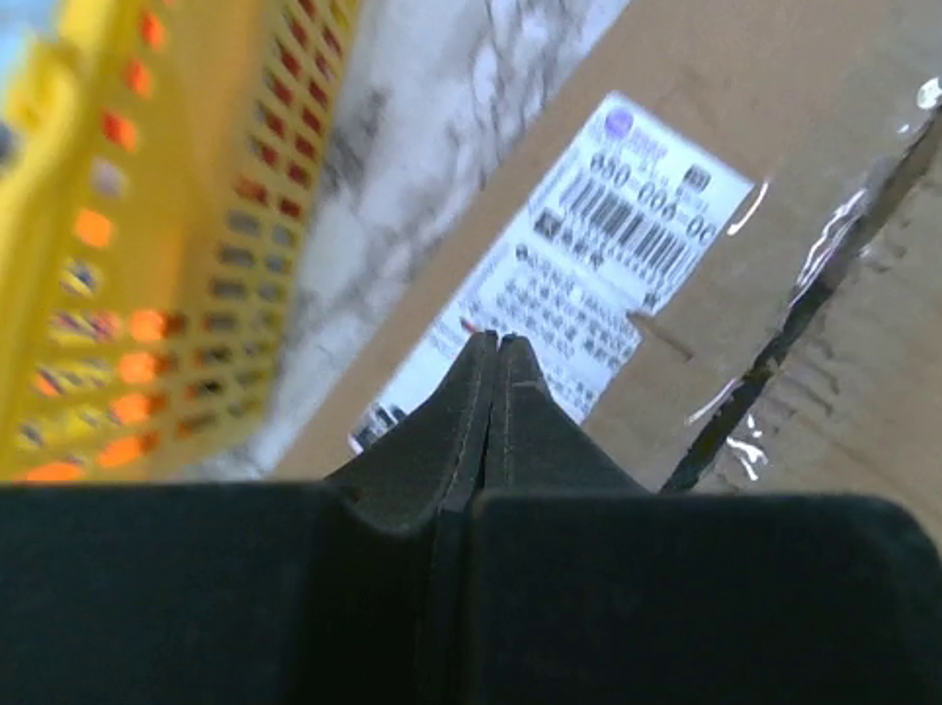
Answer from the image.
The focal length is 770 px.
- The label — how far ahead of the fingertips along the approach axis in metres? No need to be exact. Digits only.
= 0.06
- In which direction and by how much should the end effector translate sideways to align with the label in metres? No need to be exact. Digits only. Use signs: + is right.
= 0.02
